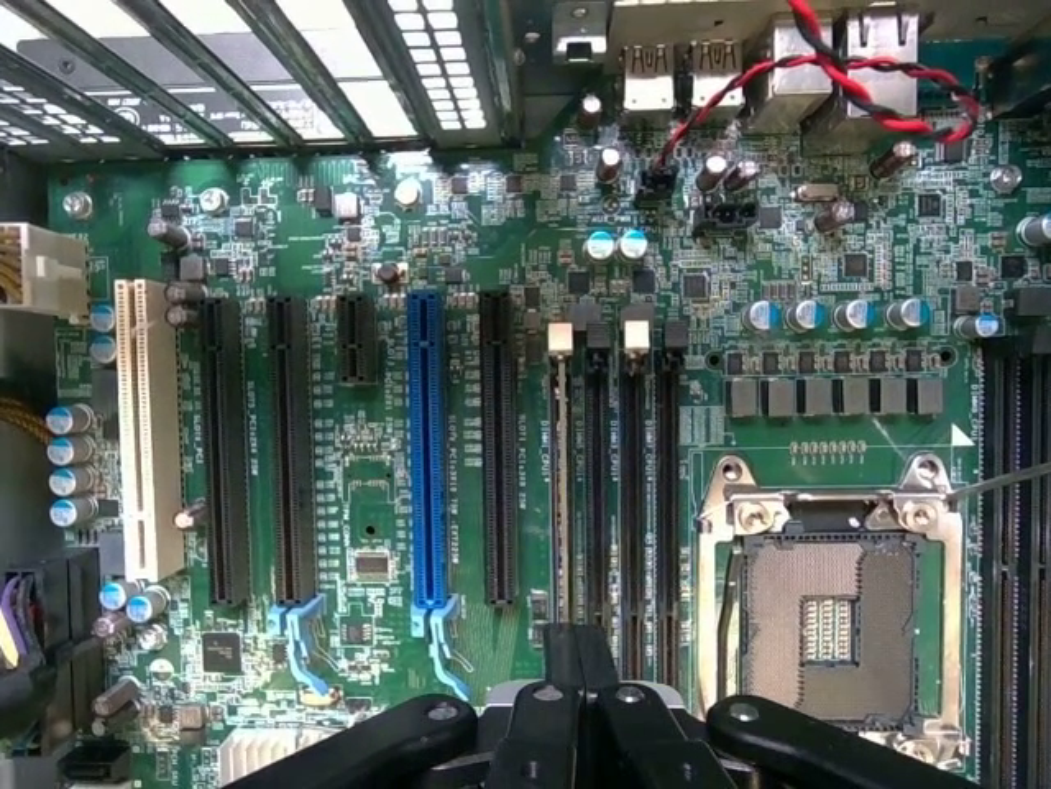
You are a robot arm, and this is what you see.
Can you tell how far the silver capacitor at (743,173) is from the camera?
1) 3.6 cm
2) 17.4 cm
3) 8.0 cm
2

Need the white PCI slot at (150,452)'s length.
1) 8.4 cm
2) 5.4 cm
1

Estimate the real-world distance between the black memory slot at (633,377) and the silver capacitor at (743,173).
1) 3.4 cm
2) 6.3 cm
2

